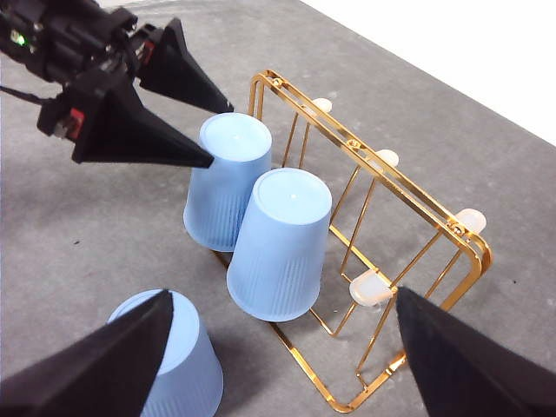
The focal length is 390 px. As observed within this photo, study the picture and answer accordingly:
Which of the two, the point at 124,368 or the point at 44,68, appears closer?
the point at 124,368

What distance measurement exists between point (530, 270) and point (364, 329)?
0.21m

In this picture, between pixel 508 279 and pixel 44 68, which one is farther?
pixel 508 279

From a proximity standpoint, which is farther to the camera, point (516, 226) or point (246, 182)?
point (516, 226)

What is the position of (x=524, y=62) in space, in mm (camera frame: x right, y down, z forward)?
(363, -219, 596)

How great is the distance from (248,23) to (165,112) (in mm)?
320

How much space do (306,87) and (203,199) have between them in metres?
0.38

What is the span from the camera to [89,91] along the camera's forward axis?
221 millimetres

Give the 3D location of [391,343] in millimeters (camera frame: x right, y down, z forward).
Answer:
(99, 127, 365)

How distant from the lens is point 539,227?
48.7 centimetres

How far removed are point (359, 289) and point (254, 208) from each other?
8.8 centimetres

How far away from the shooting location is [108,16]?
256mm

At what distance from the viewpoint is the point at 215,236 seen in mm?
350

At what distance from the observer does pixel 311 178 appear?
28.9 cm

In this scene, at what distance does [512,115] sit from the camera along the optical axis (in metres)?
0.64

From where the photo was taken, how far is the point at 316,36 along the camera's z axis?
2.497ft

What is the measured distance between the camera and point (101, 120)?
0.23 metres

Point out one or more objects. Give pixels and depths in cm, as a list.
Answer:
- desk (252, 369): 33.6 cm
- holder (418, 226): 46.7 cm
